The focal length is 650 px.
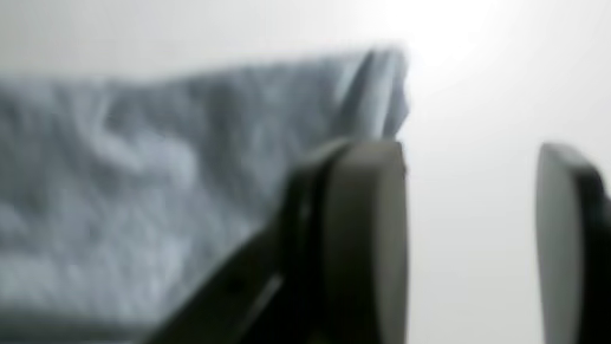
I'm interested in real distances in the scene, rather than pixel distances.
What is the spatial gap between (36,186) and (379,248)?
0.161 m

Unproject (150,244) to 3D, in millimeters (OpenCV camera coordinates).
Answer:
(-49, 24, 231)

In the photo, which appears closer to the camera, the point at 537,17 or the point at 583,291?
the point at 583,291

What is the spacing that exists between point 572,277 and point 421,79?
0.660 ft

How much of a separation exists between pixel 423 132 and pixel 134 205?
0.375 ft

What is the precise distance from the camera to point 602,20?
32.2 cm

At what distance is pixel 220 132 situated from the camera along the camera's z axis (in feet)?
0.760

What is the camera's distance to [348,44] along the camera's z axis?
0.885ft

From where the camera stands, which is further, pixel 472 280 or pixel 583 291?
pixel 472 280

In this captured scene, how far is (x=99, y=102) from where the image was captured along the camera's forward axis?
0.772 feet

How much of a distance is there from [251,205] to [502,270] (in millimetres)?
117

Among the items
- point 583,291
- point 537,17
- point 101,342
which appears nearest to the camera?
point 583,291

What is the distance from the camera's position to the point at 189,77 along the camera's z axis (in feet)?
0.791

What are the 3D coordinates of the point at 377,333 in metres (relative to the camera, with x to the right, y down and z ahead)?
(0.010, 0.022, 0.088)

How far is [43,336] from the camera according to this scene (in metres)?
0.216

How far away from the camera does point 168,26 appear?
25.0cm

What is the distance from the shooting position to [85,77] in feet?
0.779

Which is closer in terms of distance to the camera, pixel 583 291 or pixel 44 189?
pixel 583 291

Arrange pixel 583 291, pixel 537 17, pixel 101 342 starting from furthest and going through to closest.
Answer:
pixel 537 17 → pixel 101 342 → pixel 583 291

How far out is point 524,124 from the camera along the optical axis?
0.957 feet

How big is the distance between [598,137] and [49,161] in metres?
0.237

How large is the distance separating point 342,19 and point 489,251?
0.375 ft

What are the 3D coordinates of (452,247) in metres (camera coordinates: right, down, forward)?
(0.061, 0.032, 0.267)
